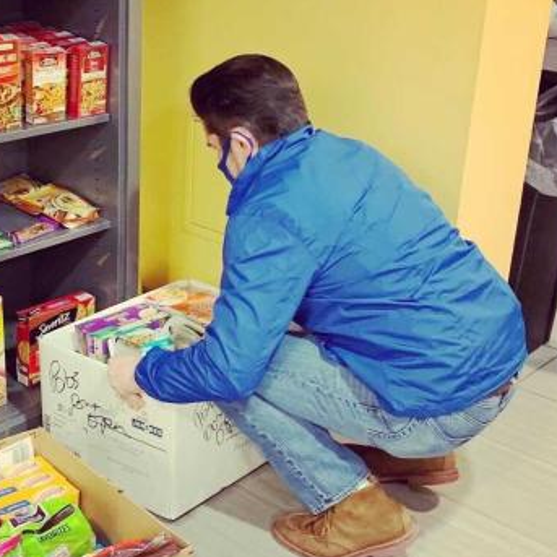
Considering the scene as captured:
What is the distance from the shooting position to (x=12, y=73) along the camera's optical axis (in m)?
2.54

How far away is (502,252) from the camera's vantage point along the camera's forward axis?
9.66ft

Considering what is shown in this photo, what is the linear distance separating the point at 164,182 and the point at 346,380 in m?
1.24

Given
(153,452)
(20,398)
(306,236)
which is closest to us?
(306,236)

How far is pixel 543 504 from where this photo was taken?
8.62ft

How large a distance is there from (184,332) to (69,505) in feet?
1.97

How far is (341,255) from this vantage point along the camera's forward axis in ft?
6.78

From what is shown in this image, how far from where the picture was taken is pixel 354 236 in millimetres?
2057

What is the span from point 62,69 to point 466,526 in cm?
143

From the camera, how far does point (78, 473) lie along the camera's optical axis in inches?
83.2

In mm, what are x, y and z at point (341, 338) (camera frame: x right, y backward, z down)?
(125, -2194, 119)

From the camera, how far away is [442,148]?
8.59ft

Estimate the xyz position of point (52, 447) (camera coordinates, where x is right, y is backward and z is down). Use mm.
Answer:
(-450, -2162, 337)

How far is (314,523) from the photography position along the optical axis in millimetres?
2388

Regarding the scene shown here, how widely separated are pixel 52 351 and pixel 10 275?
0.66m

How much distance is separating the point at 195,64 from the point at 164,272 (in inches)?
26.6

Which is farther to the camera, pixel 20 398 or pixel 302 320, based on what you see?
pixel 20 398

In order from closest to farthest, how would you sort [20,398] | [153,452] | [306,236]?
[306,236], [153,452], [20,398]

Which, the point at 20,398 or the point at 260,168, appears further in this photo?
the point at 20,398

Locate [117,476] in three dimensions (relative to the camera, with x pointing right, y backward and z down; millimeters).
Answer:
(-363, -2462, 449)

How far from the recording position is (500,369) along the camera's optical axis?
7.28 ft

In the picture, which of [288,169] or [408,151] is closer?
[288,169]

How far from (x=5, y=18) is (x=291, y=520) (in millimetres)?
1465
